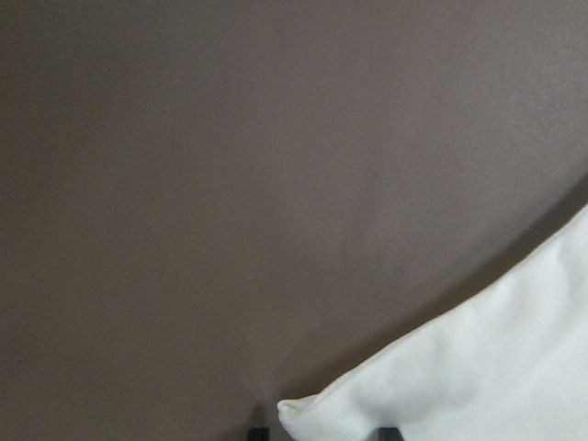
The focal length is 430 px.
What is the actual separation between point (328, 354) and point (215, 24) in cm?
12.9

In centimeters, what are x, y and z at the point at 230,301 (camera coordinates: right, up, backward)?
(-2.3, -2.9, -15.5)

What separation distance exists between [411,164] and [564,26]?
0.088 metres

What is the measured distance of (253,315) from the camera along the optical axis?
156mm

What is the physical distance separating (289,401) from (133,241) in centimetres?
7.9

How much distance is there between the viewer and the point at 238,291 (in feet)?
0.509

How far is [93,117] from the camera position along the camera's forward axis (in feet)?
0.498

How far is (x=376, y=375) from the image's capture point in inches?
5.86

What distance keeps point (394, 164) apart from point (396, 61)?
4.0cm

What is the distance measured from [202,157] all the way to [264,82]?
3.6cm

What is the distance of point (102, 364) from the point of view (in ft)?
0.488

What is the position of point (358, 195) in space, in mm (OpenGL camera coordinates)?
(24, 11, -162)

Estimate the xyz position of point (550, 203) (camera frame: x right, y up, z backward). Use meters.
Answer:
(0.102, 0.008, -0.170)

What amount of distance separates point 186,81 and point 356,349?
117 mm

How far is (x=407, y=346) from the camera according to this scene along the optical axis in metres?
0.152

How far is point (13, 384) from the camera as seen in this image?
0.145m

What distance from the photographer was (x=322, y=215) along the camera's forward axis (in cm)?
16.0

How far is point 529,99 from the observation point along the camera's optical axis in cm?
17.1
